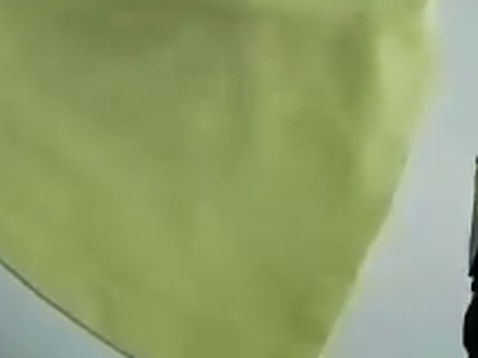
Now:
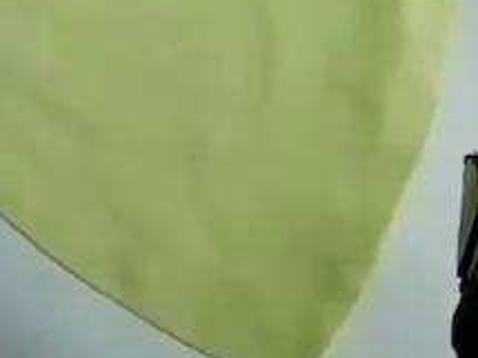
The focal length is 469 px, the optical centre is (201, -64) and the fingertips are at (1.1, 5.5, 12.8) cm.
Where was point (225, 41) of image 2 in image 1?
[206, 95]
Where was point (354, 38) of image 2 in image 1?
[332, 93]
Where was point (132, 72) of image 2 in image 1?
[116, 121]
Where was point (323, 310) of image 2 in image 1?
[294, 349]
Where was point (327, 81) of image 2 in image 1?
[304, 134]
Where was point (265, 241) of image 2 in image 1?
[239, 283]
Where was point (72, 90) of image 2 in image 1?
[57, 134]
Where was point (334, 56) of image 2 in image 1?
[312, 110]
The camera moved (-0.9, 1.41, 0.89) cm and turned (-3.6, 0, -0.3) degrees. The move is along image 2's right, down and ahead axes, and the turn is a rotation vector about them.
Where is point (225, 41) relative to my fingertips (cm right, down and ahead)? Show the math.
Same point in image 1: (206, 95)
Lens distortion: too large to triangulate
Depth by eye ≈ 20.1 cm
Right of the camera = (x - centre x) × depth / focal length = (225 - 201) × 20.1 / 469 = 1.0 cm
Down from the camera = (y - centre y) × depth / focal length = (41 - (-64)) × 20.1 / 469 = 4.5 cm
From the fingertips = (right, down, depth) - fingertips = (1.0, 4.5, 20.1) - (1.1, 5.5, 12.8) = (-0.1, -1.0, 7.3) cm
Between the fingers? no
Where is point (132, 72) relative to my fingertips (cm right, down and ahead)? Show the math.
Same point in image 1: (116, 121)
Lens distortion: too large to triangulate
Depth by eye ≈ 19.6 cm
Right of the camera ≈ -3.0 cm
Down from the camera ≈ 5.9 cm
From the fingertips = (right, down, depth) - fingertips = (-3.0, 5.9, 19.6) - (1.1, 5.5, 12.8) = (-4.1, 0.4, 6.8) cm
Between the fingers? no
